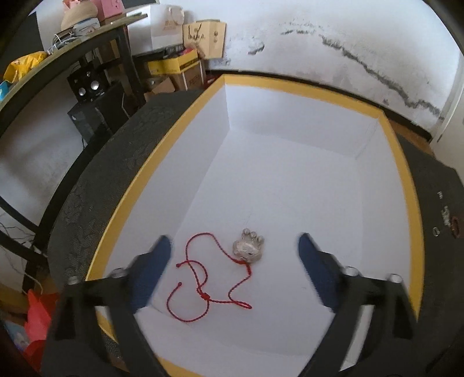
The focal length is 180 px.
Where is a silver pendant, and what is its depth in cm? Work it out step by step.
Location: (247, 249)
Opposite edges: (241, 259), (257, 234)
Size in pixels = sqrt((257 - 241)^2 + (259 - 234)^2) = 30 px
Physical size ≈ 3.3 cm
Distance = focal length * physical size / size in pixels = 180 * 3.3 / 30 = 19.8 cm
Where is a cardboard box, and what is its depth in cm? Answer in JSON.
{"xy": [205, 36], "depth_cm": 95.8}
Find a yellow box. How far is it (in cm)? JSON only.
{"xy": [177, 64], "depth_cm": 87.2}
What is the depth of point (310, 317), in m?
0.141
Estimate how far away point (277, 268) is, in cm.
17.7
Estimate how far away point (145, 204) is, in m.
0.137
